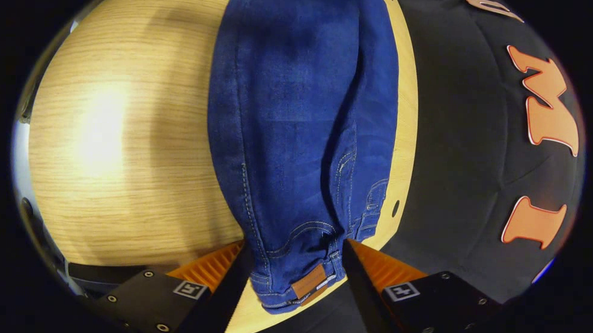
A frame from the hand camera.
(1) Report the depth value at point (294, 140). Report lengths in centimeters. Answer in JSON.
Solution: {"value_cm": 11.9}
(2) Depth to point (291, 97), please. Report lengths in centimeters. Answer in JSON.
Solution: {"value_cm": 11.1}
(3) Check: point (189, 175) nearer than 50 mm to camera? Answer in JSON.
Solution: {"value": false}
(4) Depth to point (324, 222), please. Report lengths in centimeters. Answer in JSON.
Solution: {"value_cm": 16.1}
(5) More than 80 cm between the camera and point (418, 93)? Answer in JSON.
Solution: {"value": false}
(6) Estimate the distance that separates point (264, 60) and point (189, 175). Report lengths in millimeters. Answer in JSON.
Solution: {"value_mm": 84}
